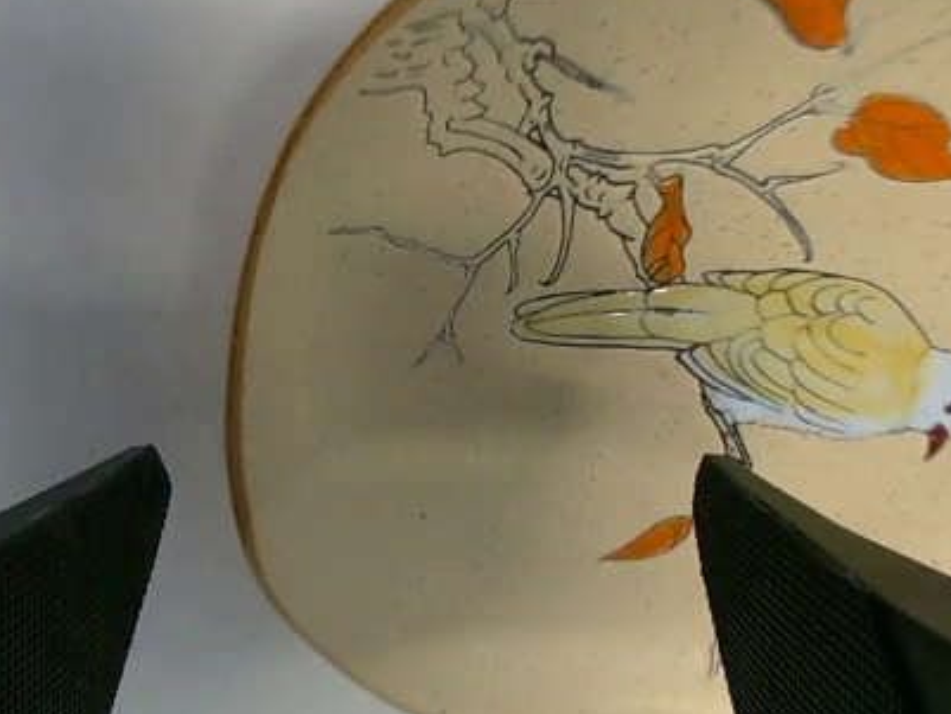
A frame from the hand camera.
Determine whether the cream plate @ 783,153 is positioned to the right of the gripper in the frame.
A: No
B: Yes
B
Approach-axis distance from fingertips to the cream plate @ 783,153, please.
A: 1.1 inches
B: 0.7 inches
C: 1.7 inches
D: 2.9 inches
C
